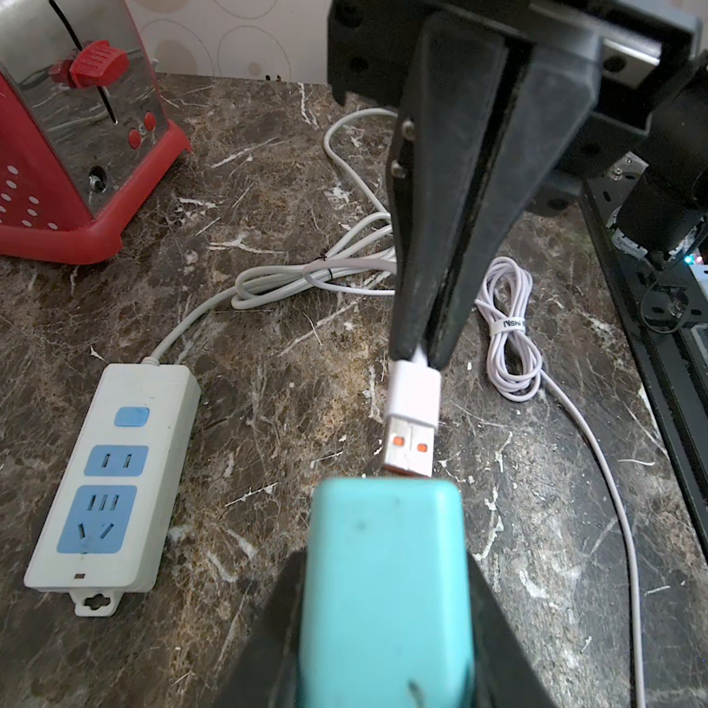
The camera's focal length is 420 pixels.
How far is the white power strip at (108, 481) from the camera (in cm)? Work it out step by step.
Physical size: about 6.5 cm
Edge pixels: (67, 466), (172, 506)
Apparent size = sqrt((172 - 67)^2 + (506 - 466)^2) = 112 px
Distance = focal length * physical size / apparent size = 420 * 6.5 / 112 = 24.4 cm
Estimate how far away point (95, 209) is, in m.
0.343
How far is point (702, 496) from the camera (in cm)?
30.1
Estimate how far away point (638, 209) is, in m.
0.383
